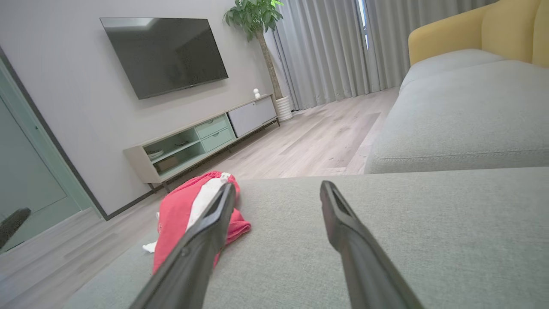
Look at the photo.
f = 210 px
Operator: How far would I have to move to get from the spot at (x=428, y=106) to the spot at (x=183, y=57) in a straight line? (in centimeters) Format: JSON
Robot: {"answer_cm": 240.0}
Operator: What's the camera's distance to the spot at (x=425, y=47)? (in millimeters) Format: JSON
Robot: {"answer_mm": 2045}
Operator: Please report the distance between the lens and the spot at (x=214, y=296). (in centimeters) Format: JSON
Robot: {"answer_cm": 25.5}
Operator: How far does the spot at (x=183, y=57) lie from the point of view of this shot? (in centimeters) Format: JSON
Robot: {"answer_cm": 225.9}
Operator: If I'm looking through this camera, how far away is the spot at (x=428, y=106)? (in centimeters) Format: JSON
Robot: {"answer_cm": 67.3}
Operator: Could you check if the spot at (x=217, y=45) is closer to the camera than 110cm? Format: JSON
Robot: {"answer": false}
